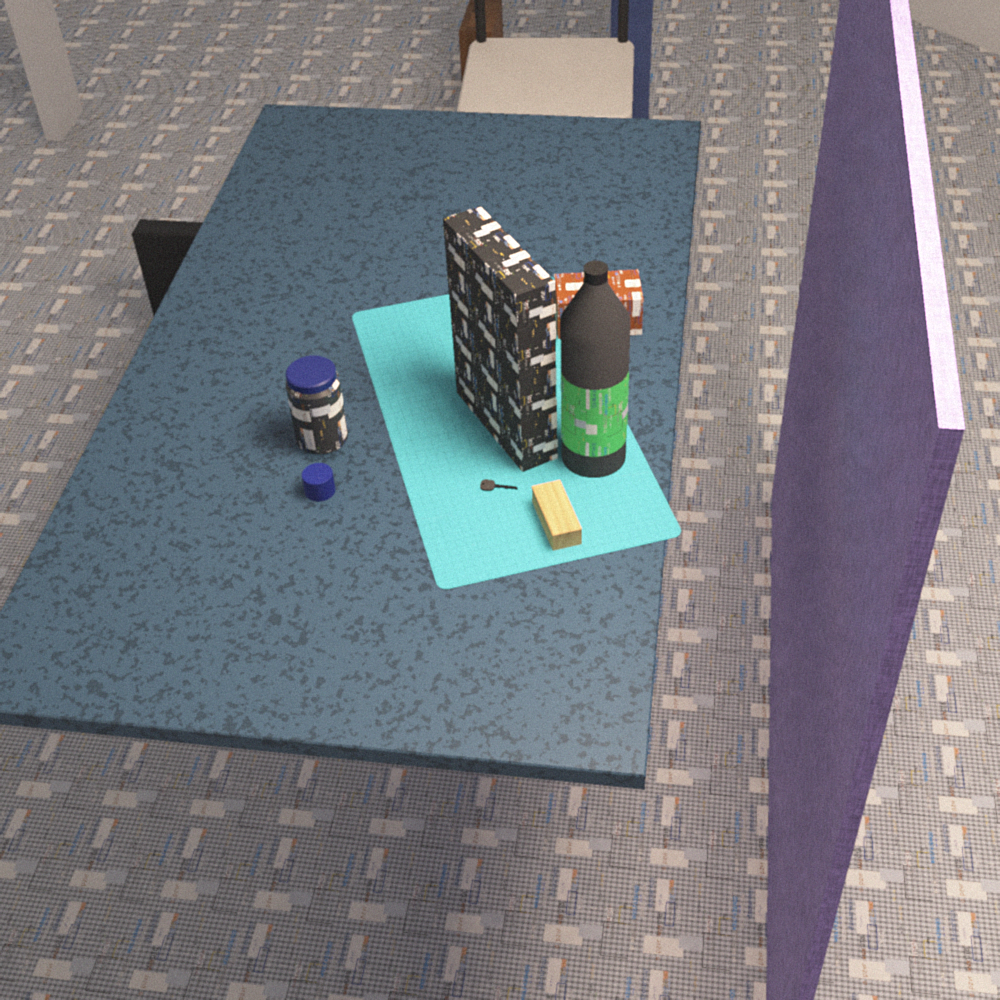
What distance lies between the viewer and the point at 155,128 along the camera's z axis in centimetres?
439.4

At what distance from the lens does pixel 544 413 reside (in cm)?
182.3

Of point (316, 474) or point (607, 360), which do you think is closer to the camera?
point (607, 360)

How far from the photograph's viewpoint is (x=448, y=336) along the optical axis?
6.865 ft

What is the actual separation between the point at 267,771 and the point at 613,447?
3.857ft

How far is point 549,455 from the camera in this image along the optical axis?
188.0 cm

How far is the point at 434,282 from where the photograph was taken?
2192 millimetres

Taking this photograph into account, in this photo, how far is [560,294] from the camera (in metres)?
2.04

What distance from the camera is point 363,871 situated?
2.50 meters

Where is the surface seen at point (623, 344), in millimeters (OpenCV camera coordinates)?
(153, -193, 1722)

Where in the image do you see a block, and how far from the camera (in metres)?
(556, 515), 1.773 metres

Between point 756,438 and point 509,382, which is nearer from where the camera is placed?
point 509,382

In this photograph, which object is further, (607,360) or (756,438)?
(756,438)

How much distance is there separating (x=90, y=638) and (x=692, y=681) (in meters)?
1.40

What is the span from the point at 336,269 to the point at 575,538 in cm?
71.9

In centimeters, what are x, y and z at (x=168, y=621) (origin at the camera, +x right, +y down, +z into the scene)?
(-40.9, 15.0, 171.5)

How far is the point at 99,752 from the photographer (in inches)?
106.49

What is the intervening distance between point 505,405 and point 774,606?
1145 millimetres

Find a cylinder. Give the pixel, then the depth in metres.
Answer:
(318, 482), 1.830 metres
